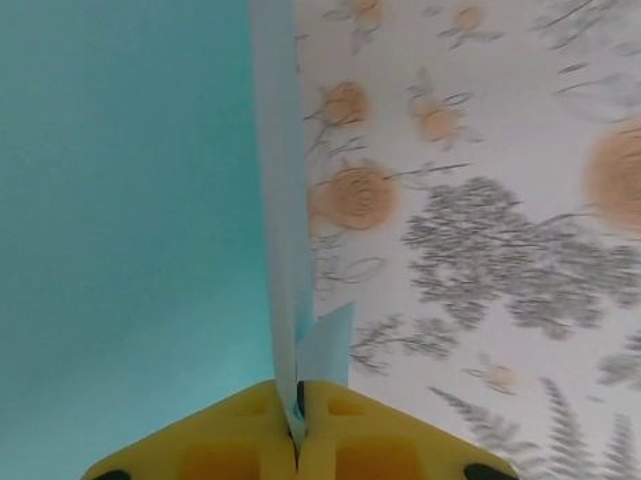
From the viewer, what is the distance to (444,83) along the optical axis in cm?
21.3

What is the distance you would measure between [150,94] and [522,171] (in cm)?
15.8

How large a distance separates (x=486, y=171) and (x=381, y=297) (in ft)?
0.22

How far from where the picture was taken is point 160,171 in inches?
9.06

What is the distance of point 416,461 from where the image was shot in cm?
7.0

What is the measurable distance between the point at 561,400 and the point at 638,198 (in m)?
0.08

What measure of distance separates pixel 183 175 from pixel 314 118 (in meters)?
0.06

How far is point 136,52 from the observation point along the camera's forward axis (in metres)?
0.23

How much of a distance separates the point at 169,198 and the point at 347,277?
0.276ft

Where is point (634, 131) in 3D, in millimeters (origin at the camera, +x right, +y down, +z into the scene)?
(113, -39, 197)

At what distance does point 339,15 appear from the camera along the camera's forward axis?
221 millimetres

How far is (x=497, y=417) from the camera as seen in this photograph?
0.22m

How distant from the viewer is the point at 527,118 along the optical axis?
0.21 m

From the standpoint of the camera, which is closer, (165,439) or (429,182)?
(165,439)

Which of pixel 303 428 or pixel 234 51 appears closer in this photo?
pixel 303 428

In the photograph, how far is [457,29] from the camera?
8.24 inches

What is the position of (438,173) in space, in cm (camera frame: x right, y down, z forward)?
(4.7, -2.7, 21.7)

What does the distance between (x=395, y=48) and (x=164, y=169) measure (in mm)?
111

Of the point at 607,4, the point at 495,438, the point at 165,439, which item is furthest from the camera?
the point at 495,438

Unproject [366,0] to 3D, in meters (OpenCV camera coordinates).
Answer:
(0.019, -0.099, 0.218)

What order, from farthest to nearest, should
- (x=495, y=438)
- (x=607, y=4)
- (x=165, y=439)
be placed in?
(x=495, y=438) > (x=607, y=4) > (x=165, y=439)

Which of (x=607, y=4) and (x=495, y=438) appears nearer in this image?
(x=607, y=4)

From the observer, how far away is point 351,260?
231 mm
